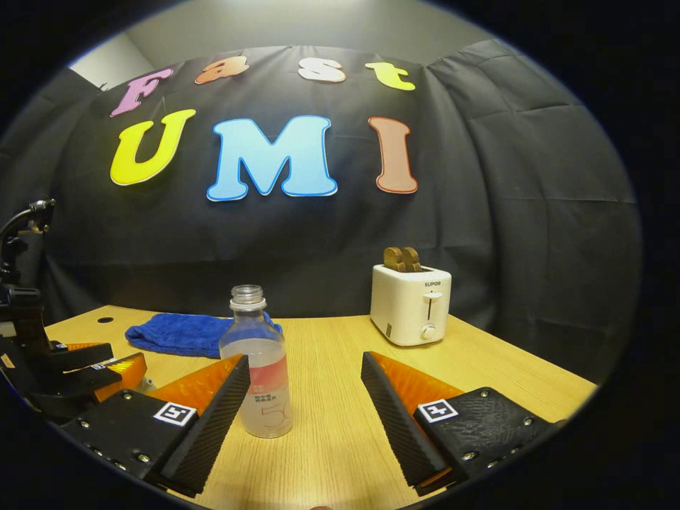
The estimated depth of the white toaster located at (x=411, y=304) from the camera is 38.0 cm.
From the pink label located at (x=259, y=375) to the white toaster located at (x=411, y=304) it is 30.1 cm.
The image puts the point at (x=382, y=286) at a depth of 48.6 cm.
The depth of the pink label located at (x=259, y=375) is 14.4 cm.
The image puts the point at (x=233, y=140) at a depth of 54.7 cm.
In this image, the depth of the point at (x=278, y=151) is roughly 57.1 cm.
The Euclidean distance from the point at (x=233, y=140) to the point at (x=419, y=141) measures 59.8 cm.
In camera coordinates, the point at (x=189, y=306) has a depth of 54.2 cm.
